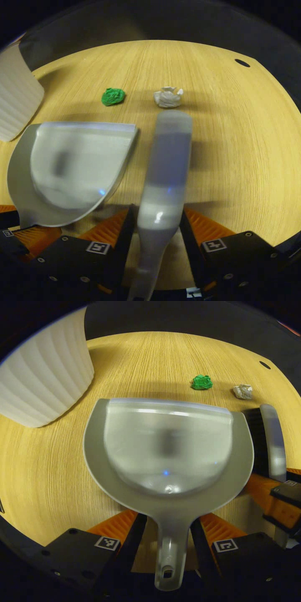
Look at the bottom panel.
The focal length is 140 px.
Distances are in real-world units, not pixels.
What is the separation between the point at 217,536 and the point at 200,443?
0.122 meters

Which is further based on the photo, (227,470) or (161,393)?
(161,393)

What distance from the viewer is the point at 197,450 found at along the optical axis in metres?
0.157

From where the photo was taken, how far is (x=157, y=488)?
147mm

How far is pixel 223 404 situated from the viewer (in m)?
0.196

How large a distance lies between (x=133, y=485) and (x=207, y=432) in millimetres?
121

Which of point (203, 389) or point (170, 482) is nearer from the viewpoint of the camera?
point (170, 482)

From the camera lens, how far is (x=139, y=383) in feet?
0.683

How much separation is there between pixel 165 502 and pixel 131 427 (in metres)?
0.109

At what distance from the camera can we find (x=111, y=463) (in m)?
0.155

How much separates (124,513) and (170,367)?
291 mm

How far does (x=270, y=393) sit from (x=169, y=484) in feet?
1.231

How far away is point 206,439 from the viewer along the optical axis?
0.159 meters

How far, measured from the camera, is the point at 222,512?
15.2 cm

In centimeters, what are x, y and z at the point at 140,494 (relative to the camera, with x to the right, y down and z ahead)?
(-1.2, 5.3, 13.9)

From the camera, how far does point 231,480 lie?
12.9cm

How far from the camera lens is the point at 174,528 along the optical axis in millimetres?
98

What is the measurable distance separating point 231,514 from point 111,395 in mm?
291

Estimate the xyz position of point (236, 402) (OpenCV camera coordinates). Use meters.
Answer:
(0.160, -0.109, 0.198)

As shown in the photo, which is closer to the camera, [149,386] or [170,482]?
[170,482]

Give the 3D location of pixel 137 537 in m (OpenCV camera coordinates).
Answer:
(-0.013, 0.078, 0.085)
